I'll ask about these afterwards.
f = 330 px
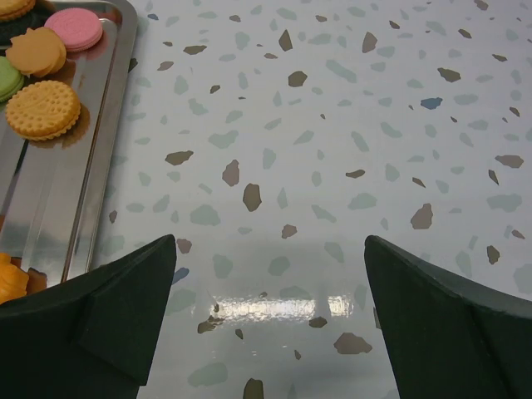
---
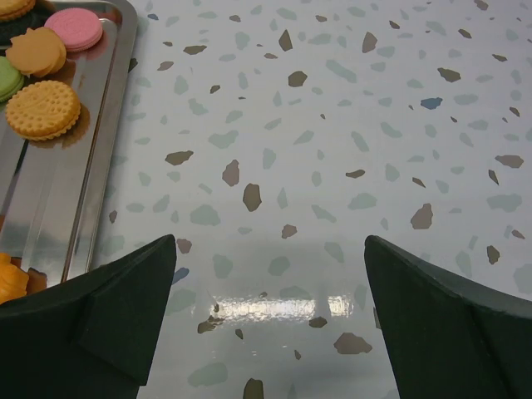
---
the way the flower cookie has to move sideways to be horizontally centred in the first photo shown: right.
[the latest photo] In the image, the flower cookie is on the left.
